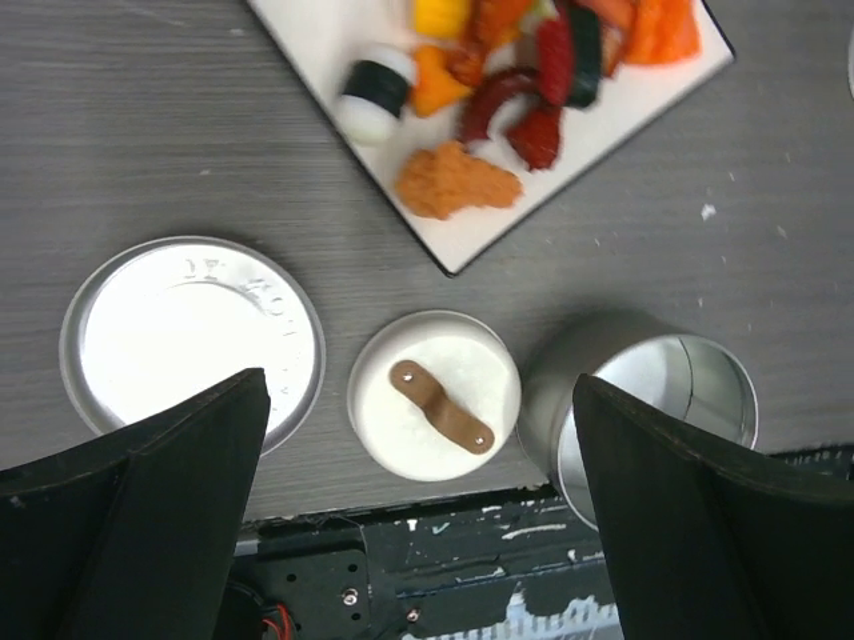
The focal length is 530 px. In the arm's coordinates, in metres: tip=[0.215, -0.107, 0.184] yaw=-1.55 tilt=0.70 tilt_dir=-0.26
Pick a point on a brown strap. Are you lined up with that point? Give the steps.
Brown strap: pixel (410, 379)
Where the gripper would land if lowered straight down: (356, 291)
Gap right in the image ≈ 0.028 m
Gap up in the image ≈ -0.048 m
Image right, in the arm's axes = (cos(yaw), sin(yaw)) = (cos(-1.55), sin(-1.55)) = (0.021, -1.000)
Image up, in the arm's axes = (-sin(yaw), cos(yaw)) = (1.000, 0.021)
Move = gap right × image right + gap up × image up = 0.028 × (0.021, -1.000) + (-0.048) × (1.000, 0.021) = (-0.047, -0.029) m
Goal = tip + move = (0.215, -0.107) + (-0.047, -0.029) = (0.168, -0.136) m
Distance to move = √((-0.047)² + (-0.029)²) = 0.055 m
Lined up (within 0.02 m)? 0.055 ≥ 0.02, so no
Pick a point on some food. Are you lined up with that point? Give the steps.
Food: pixel (443, 180)
Where the gripper would land if lowered straight down: (356, 291)
Gap right in the image ≈ 0.037 m
Gap up in the image ≈ 0.062 m
Image right, in the arm's axes = (cos(yaw), sin(yaw)) = (cos(-1.55), sin(-1.55)) = (0.021, -1.000)
Image up, in the arm's axes = (-sin(yaw), cos(yaw)) = (1.000, 0.021)
Move = gap right × image right + gap up × image up = 0.037 × (0.021, -1.000) + 0.062 × (1.000, 0.021) = (0.063, -0.036) m
Goal = tip + move = (0.215, -0.107) + (0.063, -0.036) = (0.278, -0.143) m
Distance to move = √(0.063² + (-0.036)²) = 0.073 m
Lined up (within 0.02 m)? 0.073 ≥ 0.02, so no
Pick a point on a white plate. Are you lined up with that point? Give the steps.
White plate: pixel (322, 34)
Where the gripper would land if lowered straight down: (356, 291)
Gap right in the image ≈ -0.017 m
Gap up in the image ≈ 0.135 m
Image right, in the arm's axes = (cos(yaw), sin(yaw)) = (cos(-1.55), sin(-1.55)) = (0.021, -1.000)
Image up, in the arm's axes = (-sin(yaw), cos(yaw)) = (1.000, 0.021)
Move = gap right × image right + gap up × image up = -0.017 × (0.021, -1.000) + 0.135 × (1.000, 0.021) = (0.135, 0.020) m
Goal = tip + move = (0.215, -0.107) + (0.135, 0.020) = (0.350, -0.087) m
Distance to move = √(0.135² + 0.020²) = 0.136 m
Lined up (within 0.02 m)? 0.136 ≥ 0.02, so no
